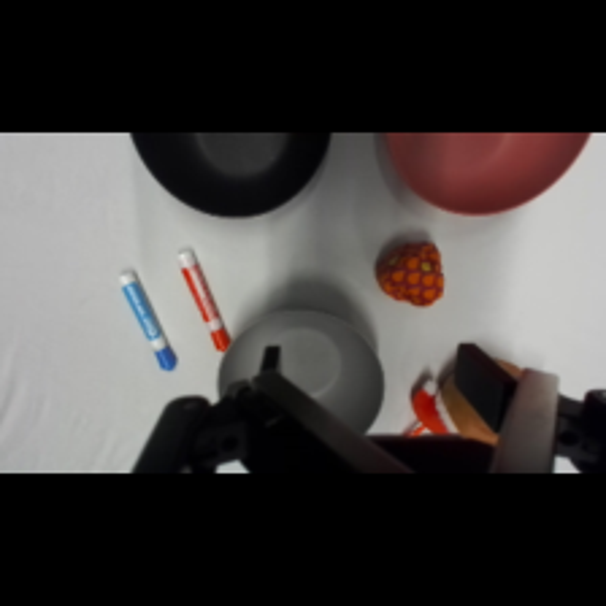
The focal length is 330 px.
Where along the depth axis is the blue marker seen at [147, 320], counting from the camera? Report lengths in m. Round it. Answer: Approximately 0.37 m.
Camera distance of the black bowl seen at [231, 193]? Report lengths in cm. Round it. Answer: 33 cm.
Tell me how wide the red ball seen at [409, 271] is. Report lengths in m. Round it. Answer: I'd estimate 0.06 m.
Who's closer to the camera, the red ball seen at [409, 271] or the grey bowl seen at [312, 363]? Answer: Closer: the red ball
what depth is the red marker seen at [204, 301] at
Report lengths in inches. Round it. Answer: About 14 in from the camera.
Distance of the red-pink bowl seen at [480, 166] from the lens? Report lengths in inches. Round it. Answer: Its depth is about 13 in.
